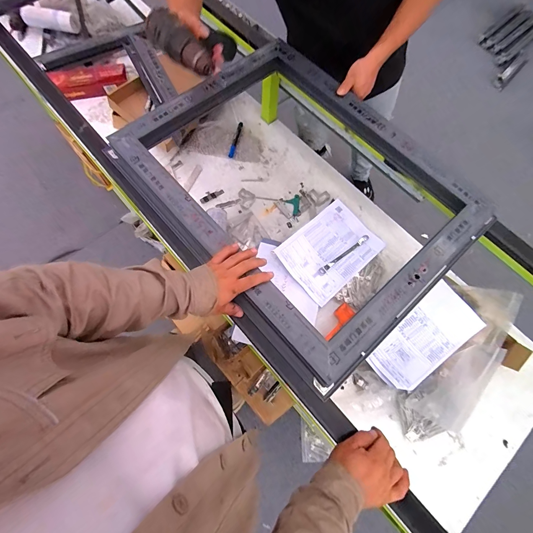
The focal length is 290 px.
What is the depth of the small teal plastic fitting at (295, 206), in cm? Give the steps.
Edge pixels: (291, 198), (299, 215)
Real size parallel to the image plane ~ 6.2 cm
Apparent size = sqrt((299 - 291)**2 + (215 - 198)**2) = 19 px
Distance = focal length * real size / apparent size = 290 * 6.2 / 19 = 94.6 cm
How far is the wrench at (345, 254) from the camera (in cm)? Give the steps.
Edge pixels: (318, 274), (368, 235)
Real size parallel to the image plane ~ 18.8 cm
Apparent size = sqrt((368 - 318)**2 + (274 - 235)**2) = 63 px
Distance = focal length * real size / apparent size = 290 * 18.8 / 63 = 86.5 cm
